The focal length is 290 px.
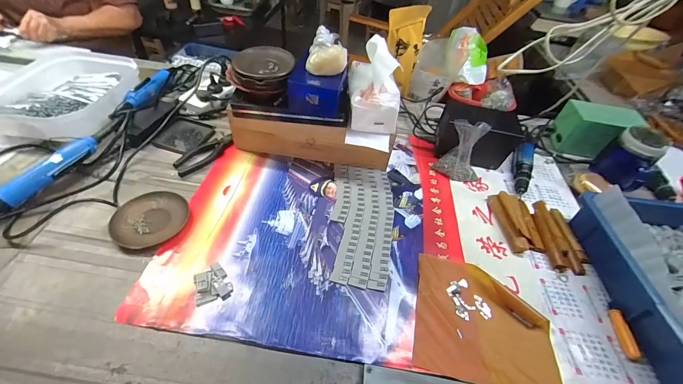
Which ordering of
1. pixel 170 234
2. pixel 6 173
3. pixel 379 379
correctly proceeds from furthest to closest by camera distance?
pixel 6 173 > pixel 170 234 > pixel 379 379

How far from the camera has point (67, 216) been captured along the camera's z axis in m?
0.49

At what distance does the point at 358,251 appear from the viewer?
498mm

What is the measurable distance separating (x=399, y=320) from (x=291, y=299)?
16.0cm

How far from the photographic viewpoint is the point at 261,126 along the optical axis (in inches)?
23.24

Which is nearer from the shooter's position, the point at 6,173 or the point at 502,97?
the point at 6,173

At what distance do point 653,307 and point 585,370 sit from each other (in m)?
0.13

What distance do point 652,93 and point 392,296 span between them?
125.6cm

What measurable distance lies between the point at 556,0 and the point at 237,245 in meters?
2.00

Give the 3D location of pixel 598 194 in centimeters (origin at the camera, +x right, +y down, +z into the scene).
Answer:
(48.4, 0.4, 55.3)

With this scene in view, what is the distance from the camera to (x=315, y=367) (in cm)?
37.5

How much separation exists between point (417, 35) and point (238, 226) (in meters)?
0.73

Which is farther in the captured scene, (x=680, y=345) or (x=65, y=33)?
(x=65, y=33)

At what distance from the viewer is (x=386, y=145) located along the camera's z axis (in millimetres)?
571

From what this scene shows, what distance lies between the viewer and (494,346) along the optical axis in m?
0.42

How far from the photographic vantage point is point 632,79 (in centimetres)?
106.6

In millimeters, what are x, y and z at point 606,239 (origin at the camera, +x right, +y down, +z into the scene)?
(450, 80, 498)

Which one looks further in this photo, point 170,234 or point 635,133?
point 635,133

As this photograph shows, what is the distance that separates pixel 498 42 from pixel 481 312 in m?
1.70

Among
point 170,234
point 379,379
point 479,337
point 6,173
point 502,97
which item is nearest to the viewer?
point 379,379

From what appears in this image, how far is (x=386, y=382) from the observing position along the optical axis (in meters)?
0.36

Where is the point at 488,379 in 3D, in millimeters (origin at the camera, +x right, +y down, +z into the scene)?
(190, 242, 378)

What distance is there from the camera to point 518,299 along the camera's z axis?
0.44 metres
